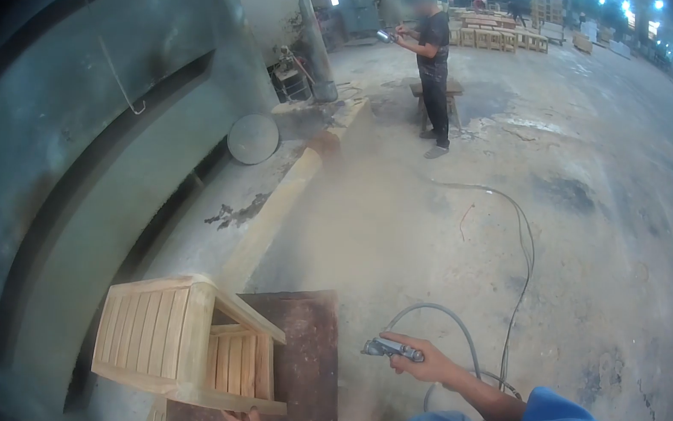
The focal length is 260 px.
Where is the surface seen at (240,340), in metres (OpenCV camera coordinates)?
(-0.327, 0.426, 0.753)

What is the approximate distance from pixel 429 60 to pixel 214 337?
2228 mm

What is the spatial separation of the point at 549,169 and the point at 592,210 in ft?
2.015

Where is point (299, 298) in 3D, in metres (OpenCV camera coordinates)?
(-0.142, 0.332, 0.952)

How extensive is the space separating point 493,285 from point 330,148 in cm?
149.8

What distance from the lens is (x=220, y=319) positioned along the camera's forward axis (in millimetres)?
1108

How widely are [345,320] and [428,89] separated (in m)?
1.907

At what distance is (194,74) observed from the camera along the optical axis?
2.125 m

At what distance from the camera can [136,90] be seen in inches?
56.85

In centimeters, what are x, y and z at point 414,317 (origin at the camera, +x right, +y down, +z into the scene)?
(45.4, 62.4, 139.7)

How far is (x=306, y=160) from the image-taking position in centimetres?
188.7

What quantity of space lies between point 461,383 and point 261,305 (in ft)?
2.697

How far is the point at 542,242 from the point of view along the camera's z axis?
1396mm

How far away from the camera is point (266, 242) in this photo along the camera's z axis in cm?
149.4

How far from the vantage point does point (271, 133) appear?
2.938 meters

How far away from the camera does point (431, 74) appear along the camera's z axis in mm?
1833

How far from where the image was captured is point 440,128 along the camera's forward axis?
7.007ft

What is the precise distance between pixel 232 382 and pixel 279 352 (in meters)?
0.215
